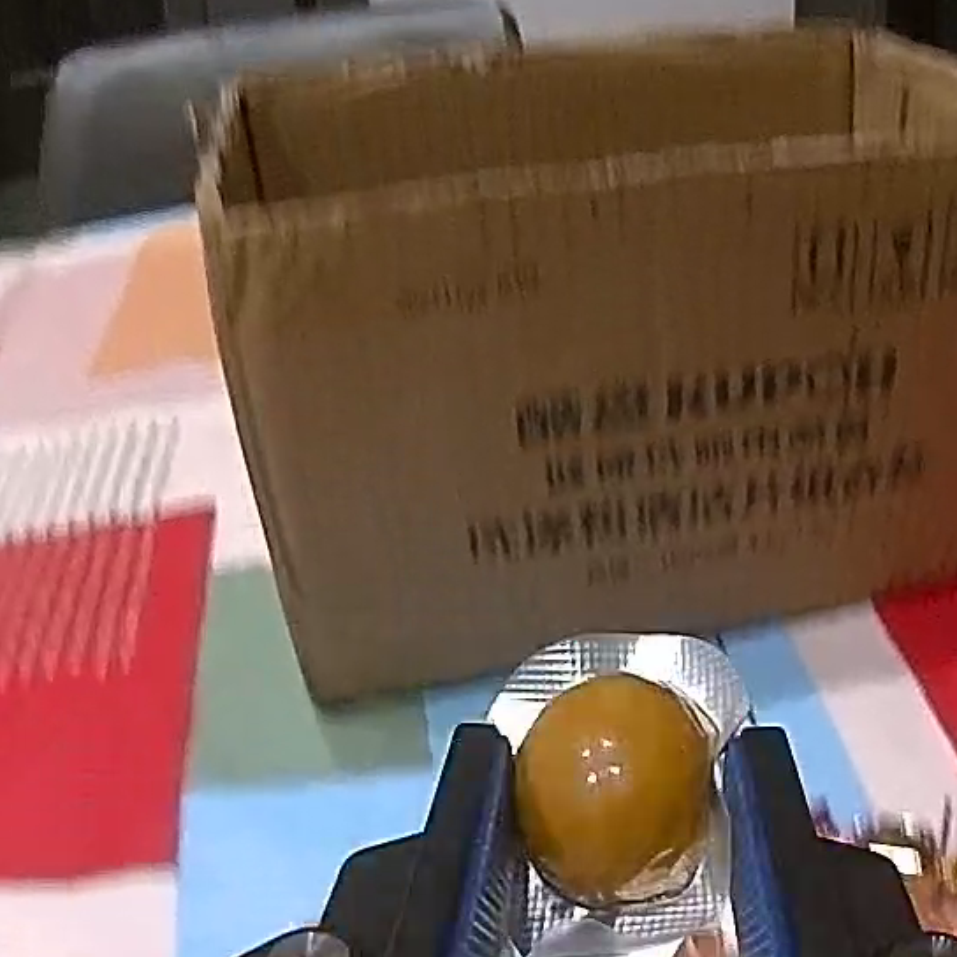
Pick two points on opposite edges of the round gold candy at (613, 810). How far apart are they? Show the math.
Actual size ≈ 2.6 cm
Edge pixels: (613, 674), (613, 901)
Apparent size = 901 - 674 = 227 px
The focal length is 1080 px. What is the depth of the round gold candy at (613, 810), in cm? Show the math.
Distance = focal length * actual size / apparent size = 1080 * 2.6 / 227 = 12.4 cm
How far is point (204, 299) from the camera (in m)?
0.554
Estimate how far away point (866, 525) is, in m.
0.317
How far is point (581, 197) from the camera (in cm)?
23.4
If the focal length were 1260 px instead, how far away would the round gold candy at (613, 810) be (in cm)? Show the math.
Distance = focal length * actual size / apparent size = 1260 * 2.6 / 227 = 14.4 cm
